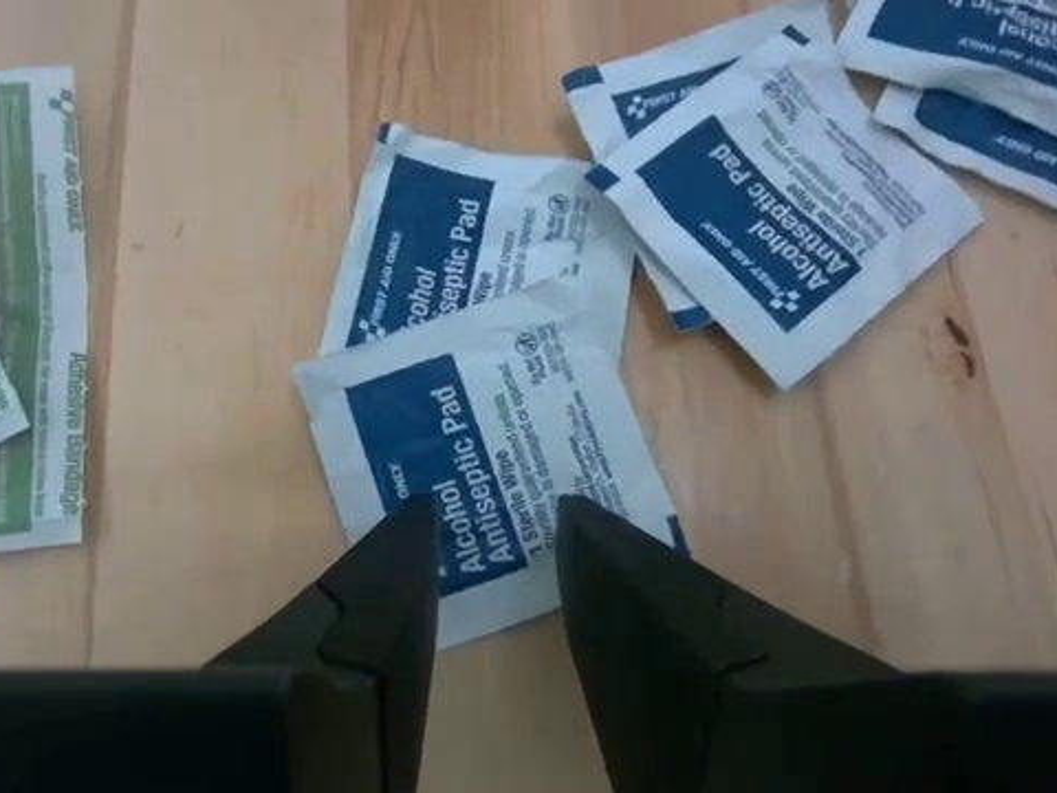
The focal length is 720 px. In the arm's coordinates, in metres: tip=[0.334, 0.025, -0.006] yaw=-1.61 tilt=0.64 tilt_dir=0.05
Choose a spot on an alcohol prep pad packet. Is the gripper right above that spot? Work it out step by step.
Alcohol prep pad packet: pixel (989, 144)
Going straight down, the gripper lands at: (499, 522)
Error right in the image ≈ 0.088 m
Error up in the image ≈ 0.067 m
Image right, in the arm's axes = (cos(yaw), sin(yaw)) = (cos(-1.61), sin(-1.61)) = (-0.039, -0.999)
Image up, in the arm's axes = (-sin(yaw), cos(yaw)) = (0.999, -0.039)
Move = error right * image right + error up * image up = 0.088 * (-0.039, -0.999) + 0.067 * (0.999, -0.039) = (0.064, -0.091) m
Goal = tip + move = (0.334, 0.025) + (0.064, -0.091) = (0.398, -0.066) m
Length of the move = sqrt(0.064^2 + (-0.091)^2) = 0.111 m
Lined up (within 0.02 m)? 0.111 >= 0.02, so no
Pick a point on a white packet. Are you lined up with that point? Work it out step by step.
White packet: pixel (778, 197)
Going straight down, the gripper lands at: (499, 522)
Error right in the image ≈ 0.051 m
Error up in the image ≈ 0.057 m
Image right, in the arm's axes = (cos(yaw), sin(yaw)) = (cos(-1.61), sin(-1.61)) = (-0.039, -0.999)
Image up, in the arm's axes = (-sin(yaw), cos(yaw)) = (0.999, -0.039)
Move = error right * image right + error up * image up = 0.051 * (-0.039, -0.999) + 0.057 * (0.999, -0.039) = (0.055, -0.053) m
Goal = tip + move = (0.334, 0.025) + (0.055, -0.053) = (0.389, -0.028) m
Length of the move = sqrt(0.055^2 + (-0.053)^2) = 0.076 m
Lined up (within 0.02 m)? 0.076 >= 0.02, so no
